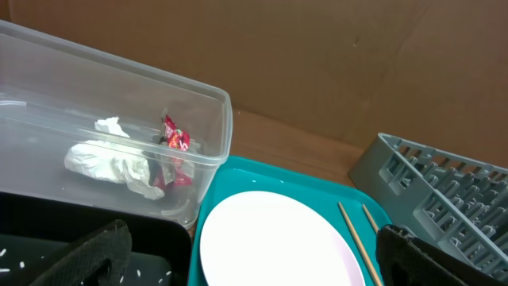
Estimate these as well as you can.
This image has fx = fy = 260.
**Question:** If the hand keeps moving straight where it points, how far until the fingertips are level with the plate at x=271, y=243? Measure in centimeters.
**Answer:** 14.8 centimeters

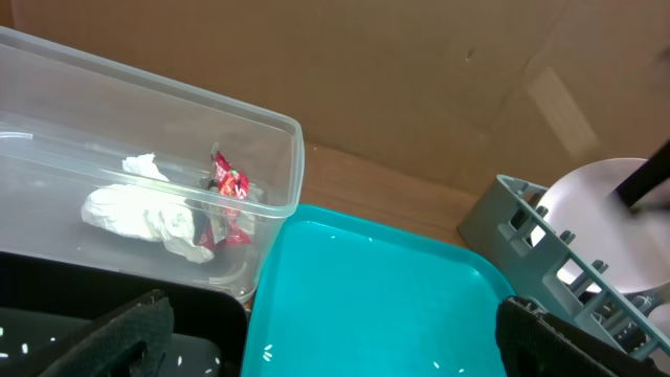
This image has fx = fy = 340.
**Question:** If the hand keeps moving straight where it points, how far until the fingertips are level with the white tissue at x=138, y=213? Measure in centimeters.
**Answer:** 17.0 centimeters

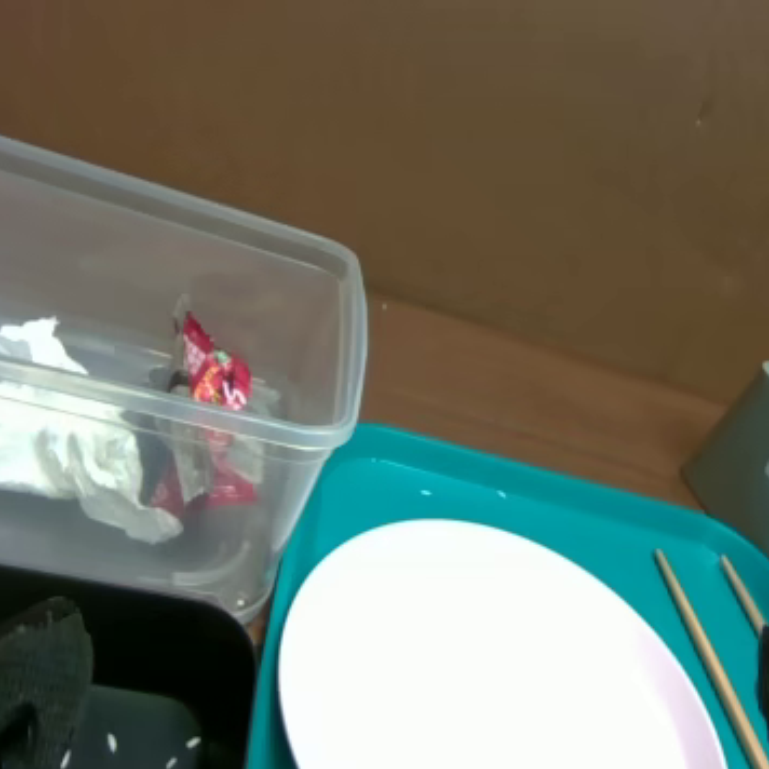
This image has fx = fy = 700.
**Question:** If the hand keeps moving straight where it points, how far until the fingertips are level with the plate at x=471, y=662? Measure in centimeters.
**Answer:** 14.8 centimeters

